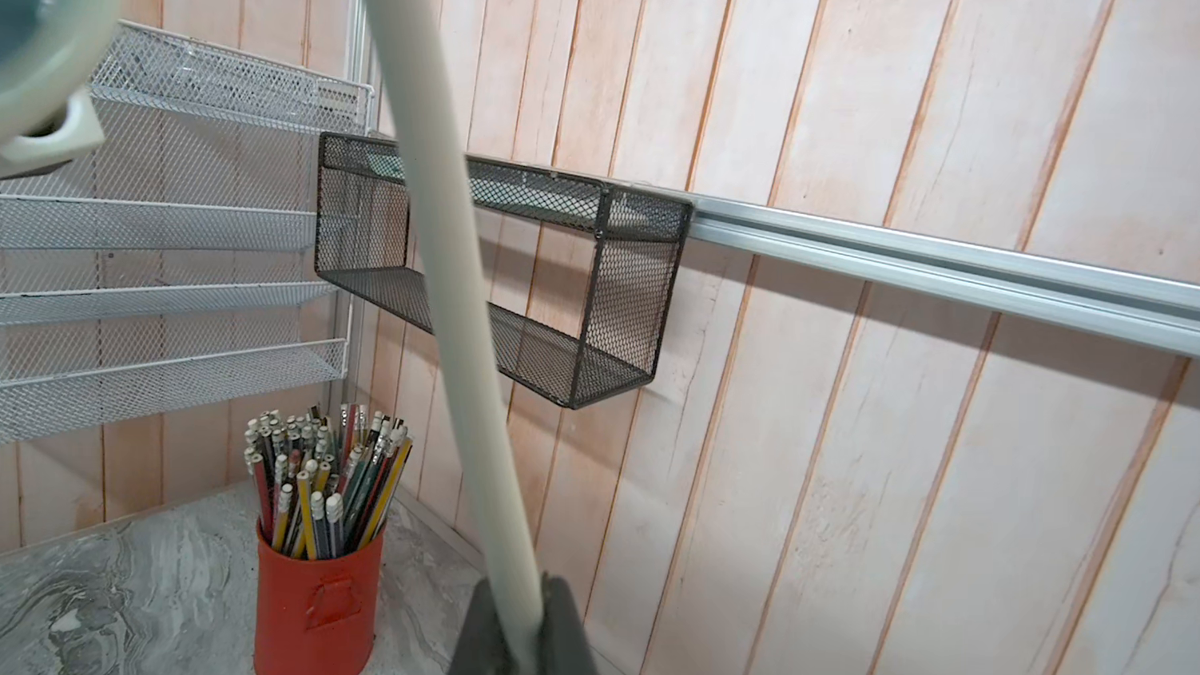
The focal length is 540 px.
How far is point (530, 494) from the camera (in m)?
0.572
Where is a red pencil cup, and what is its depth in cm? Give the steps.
Position in the image: (315, 605)
Edge pixels: (256, 612), (374, 618)
Apparent span = sqrt((374 - 256)^2 + (618 - 612)^2) = 118 px
Physical span: about 8.5 cm
Distance from the camera = focal length * physical span / apparent span = 540 * 8.5 / 118 = 38.9 cm
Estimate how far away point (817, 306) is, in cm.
38.9
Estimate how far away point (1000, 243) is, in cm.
32.7
